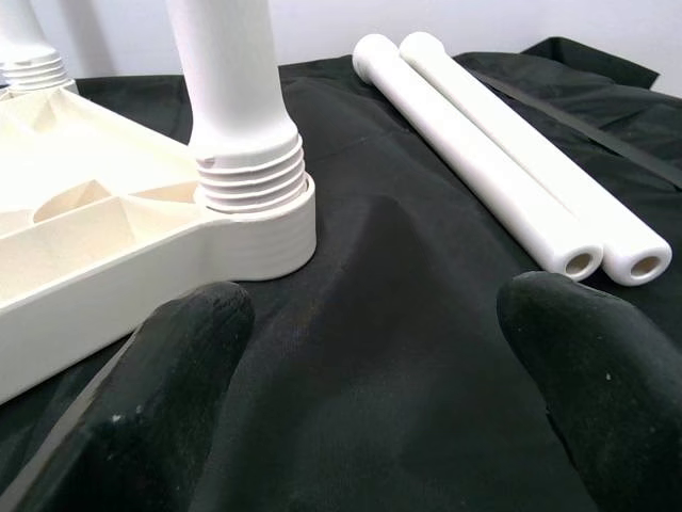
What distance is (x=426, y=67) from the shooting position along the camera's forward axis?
15.03 inches

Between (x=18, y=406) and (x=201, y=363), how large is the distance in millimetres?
129

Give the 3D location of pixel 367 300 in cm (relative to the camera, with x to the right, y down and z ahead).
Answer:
(1.1, 2.2, 18.7)

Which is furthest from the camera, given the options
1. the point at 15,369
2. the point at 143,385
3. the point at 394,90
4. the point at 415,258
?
the point at 394,90

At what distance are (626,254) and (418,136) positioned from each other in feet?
0.595

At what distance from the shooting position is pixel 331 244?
0.218 meters

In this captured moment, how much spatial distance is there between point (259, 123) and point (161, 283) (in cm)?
7.5

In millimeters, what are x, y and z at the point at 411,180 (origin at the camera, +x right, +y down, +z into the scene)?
(44, -43, 266)

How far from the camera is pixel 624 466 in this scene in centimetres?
6.2

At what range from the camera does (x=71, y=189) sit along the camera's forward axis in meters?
0.211

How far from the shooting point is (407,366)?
16.0 centimetres

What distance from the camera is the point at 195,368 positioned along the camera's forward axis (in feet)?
0.230

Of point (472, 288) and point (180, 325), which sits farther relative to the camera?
point (472, 288)

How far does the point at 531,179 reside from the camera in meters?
0.230

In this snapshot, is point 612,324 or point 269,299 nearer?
point 612,324

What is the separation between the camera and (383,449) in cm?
13.5

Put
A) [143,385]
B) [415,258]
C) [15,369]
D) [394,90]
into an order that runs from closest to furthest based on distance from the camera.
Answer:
[143,385]
[15,369]
[415,258]
[394,90]

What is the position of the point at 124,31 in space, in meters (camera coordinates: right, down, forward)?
(-0.235, -0.237, 0.460)

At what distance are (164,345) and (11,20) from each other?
525mm

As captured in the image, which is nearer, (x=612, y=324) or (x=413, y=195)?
(x=612, y=324)

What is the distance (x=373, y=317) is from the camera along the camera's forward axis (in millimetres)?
180

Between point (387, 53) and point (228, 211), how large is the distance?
0.952 ft

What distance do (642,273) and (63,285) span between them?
0.231 m
